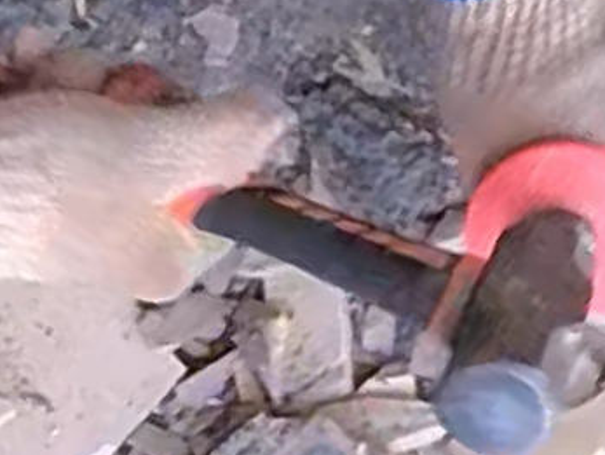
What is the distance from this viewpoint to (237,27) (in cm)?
60.0

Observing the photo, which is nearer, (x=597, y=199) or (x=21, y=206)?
(x=21, y=206)

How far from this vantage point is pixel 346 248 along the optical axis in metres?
0.400

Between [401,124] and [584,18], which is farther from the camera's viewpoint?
[401,124]

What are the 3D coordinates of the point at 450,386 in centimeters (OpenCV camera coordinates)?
(4.6, 5.0, 36.3)

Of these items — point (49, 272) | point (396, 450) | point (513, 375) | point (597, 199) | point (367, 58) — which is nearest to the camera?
point (513, 375)

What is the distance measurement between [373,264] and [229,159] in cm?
6.1

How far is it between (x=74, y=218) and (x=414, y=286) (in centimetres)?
11.6

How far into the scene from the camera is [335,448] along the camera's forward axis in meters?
0.524

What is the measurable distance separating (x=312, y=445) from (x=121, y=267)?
0.163 metres

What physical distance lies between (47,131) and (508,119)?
0.189 meters

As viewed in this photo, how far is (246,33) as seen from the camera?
0.599 m

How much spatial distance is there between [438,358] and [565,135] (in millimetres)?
140

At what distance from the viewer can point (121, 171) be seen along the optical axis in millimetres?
376

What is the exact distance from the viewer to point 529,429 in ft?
1.176

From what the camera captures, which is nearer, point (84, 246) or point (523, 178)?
point (84, 246)

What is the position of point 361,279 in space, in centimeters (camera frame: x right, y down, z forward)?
(2.0, 1.8, 39.9)

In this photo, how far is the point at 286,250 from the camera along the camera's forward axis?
1.312ft

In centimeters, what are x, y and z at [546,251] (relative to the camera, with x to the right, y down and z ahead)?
(8.5, 0.9, 41.0)

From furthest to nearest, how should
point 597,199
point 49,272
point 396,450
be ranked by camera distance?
point 396,450, point 597,199, point 49,272

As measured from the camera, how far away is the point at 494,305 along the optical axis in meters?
0.379

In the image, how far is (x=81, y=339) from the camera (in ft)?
1.777

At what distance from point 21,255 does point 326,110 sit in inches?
9.47
